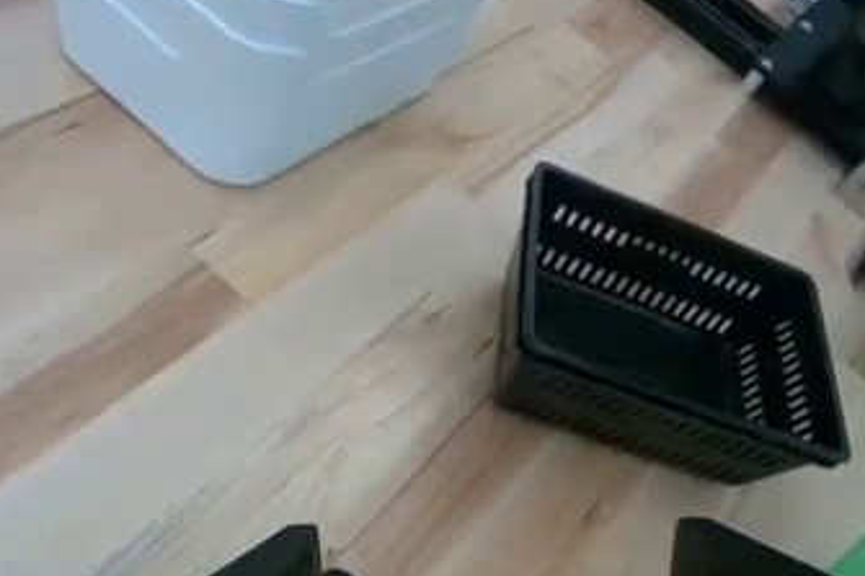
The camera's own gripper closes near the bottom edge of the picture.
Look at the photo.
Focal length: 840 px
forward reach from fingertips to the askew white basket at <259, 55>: 255 millimeters
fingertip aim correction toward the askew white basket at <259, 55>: 73 millimeters to the left and 76 millimeters up
